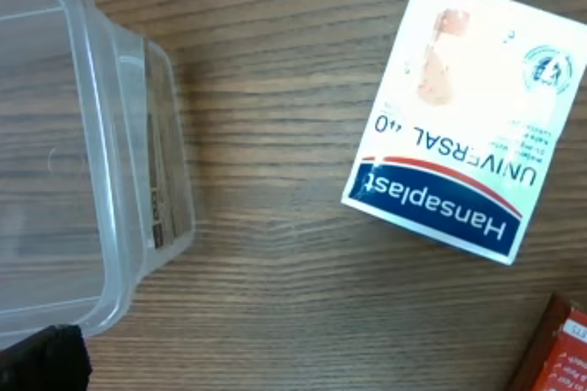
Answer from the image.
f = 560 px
How wide is the box at column 489, row 57, so I know how far to open the claw? Use a full sentence. A gripper closing on the box at column 489, row 57 needs an opening of about 7.8 cm.
How much distance separates the camera from the box at column 489, row 57? Use a full sentence. From where the picture was taken, the box at column 489, row 57 is about 23.9 cm away.
